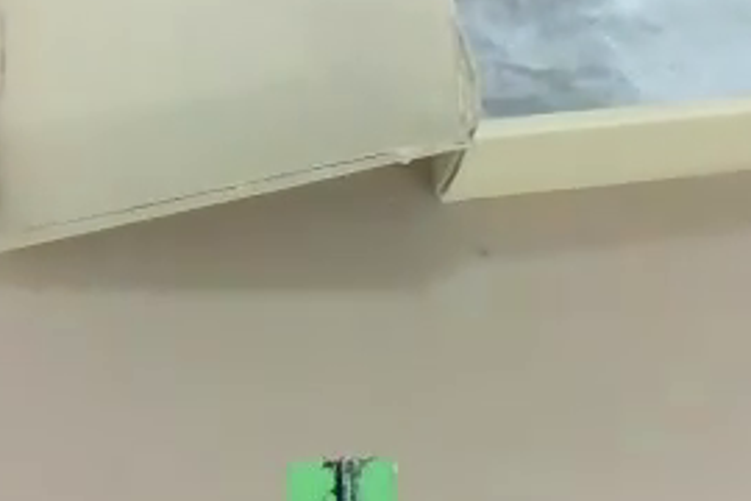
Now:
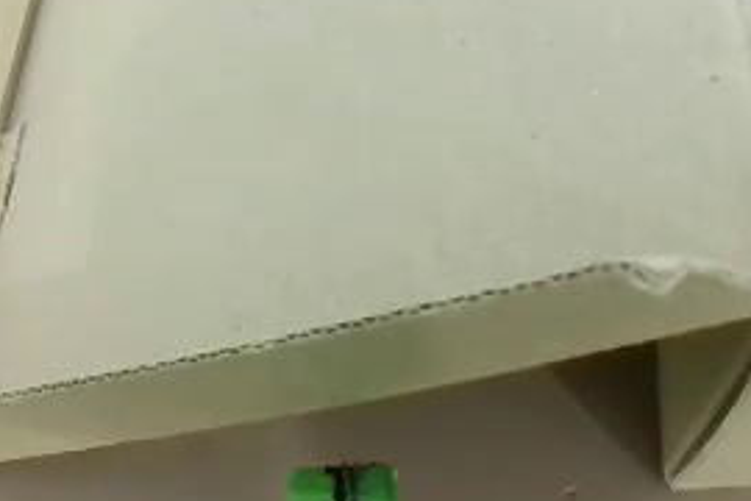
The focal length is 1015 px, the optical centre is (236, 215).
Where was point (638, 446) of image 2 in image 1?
[423, 177]
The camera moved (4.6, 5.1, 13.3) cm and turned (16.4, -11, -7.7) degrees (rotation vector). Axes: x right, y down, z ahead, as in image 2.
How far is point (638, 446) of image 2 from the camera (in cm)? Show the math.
Match in image 1: (423, 177)
Lens distortion: too large to triangulate
Depth by eye ≈ 18.4 cm
